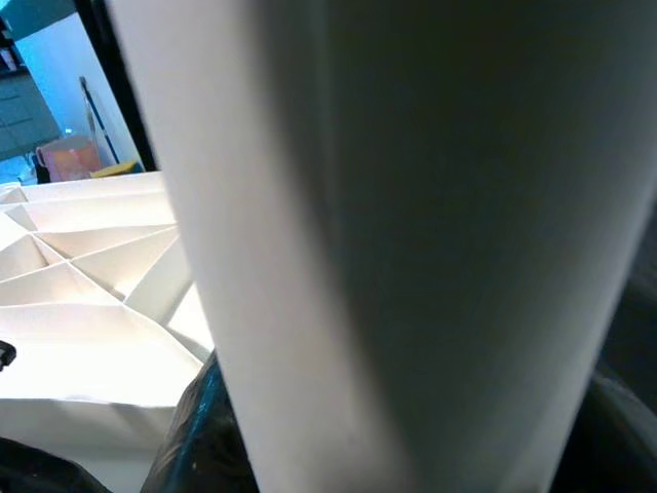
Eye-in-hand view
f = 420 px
How far is point (429, 251) from me, looking through this camera? (Unit: m)

0.049

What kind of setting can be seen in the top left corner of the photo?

It looks like an indoor space with a pale wall and various items in the background.

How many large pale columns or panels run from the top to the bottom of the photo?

One

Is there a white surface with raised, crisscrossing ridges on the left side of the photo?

Yes

I want to know how far point (501, 109) is from the spot at pixel (412, 248). (Unit: m)

0.018

Find the depth of the spot at pixel (412, 248). (Unit: m)

0.049

